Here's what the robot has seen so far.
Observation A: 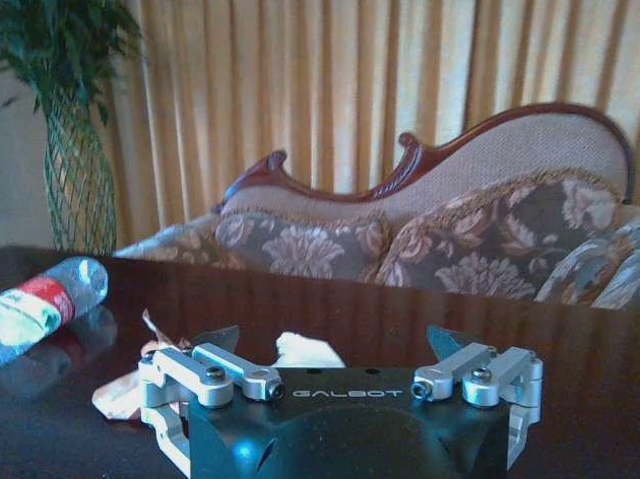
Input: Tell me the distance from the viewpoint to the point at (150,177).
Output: 2.57 meters
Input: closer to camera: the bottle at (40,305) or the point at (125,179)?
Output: The bottle at (40,305)
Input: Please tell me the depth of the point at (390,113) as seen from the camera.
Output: 2.09 meters
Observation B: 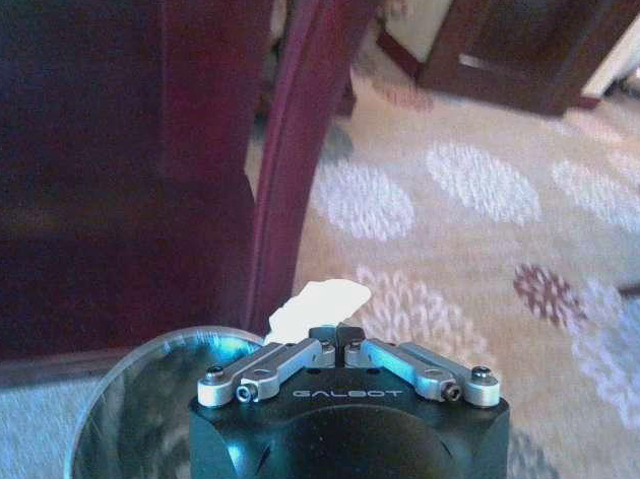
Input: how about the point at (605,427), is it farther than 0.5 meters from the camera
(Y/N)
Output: Y
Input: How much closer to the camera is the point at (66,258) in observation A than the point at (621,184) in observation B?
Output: 1.03 meters
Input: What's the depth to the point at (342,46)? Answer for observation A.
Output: 2.06 meters
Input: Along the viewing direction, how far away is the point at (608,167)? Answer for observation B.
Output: 1.78 meters
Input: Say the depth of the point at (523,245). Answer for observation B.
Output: 1.18 meters
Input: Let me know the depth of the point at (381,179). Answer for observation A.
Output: 2.18 meters
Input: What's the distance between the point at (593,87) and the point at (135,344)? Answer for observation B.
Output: 2.63 meters
